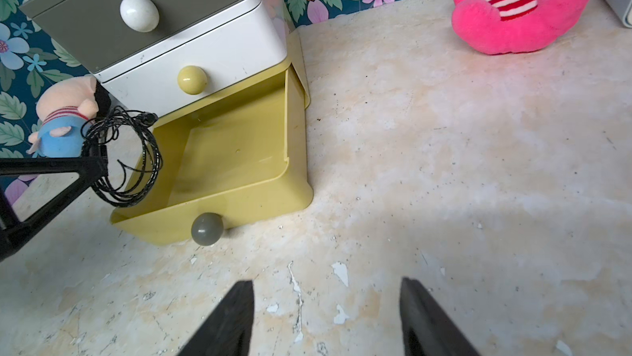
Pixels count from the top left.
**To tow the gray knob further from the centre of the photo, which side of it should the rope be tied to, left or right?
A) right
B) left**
B

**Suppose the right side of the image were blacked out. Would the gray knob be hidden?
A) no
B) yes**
A

